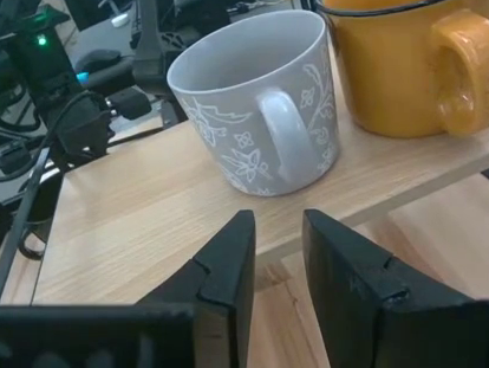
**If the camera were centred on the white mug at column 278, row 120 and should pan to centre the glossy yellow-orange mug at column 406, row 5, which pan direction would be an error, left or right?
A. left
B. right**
A

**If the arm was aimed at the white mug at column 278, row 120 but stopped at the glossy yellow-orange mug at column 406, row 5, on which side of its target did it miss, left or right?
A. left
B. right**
B

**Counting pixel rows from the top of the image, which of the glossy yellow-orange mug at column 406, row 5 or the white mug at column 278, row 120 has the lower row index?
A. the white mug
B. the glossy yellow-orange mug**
B

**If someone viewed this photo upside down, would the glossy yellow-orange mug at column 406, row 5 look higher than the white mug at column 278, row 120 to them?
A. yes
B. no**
B

